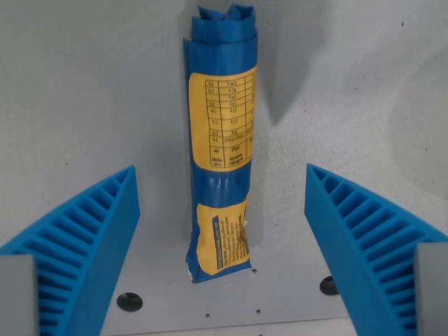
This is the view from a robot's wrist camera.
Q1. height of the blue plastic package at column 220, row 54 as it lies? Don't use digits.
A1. Four centimetres.

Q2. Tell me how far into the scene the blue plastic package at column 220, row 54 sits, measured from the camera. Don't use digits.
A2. Eighteen centimetres.

